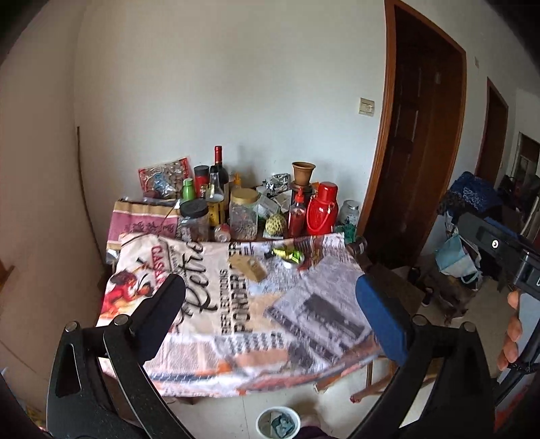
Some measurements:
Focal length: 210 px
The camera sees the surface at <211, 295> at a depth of 0.488 m.
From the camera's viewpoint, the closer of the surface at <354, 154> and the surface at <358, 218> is the surface at <354, 154>.
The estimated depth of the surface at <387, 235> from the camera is 1.875 m.
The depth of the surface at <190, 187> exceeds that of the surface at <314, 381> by 0.329 m.
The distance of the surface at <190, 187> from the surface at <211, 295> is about 0.431 m.
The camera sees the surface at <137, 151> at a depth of 0.753 m.
